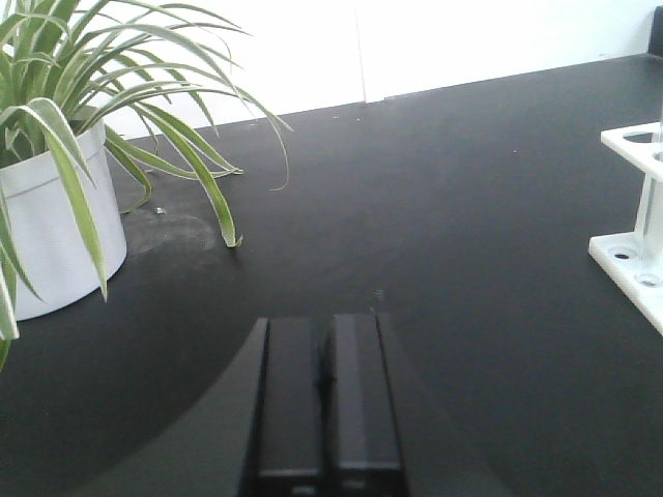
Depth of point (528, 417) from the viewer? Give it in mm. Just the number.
271
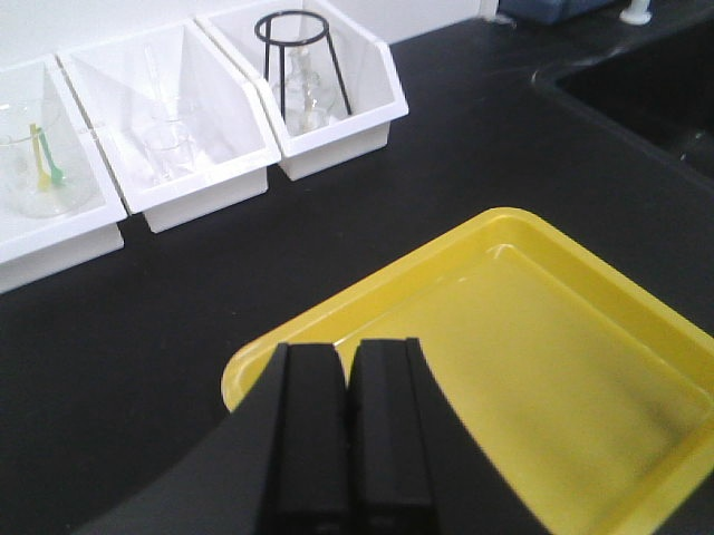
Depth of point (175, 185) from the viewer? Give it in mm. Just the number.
512
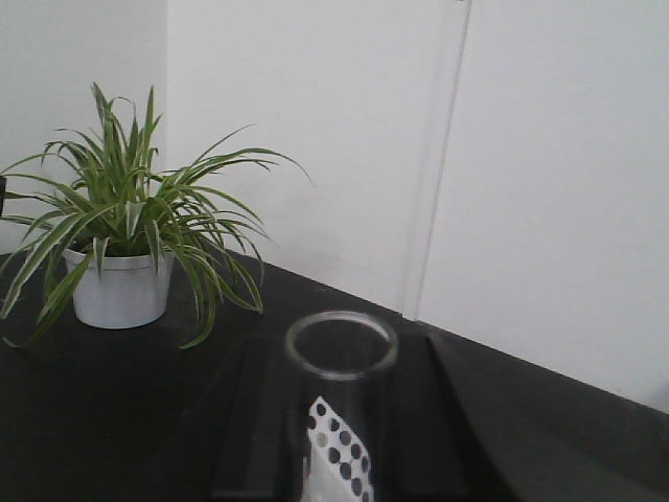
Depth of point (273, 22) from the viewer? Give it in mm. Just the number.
1057
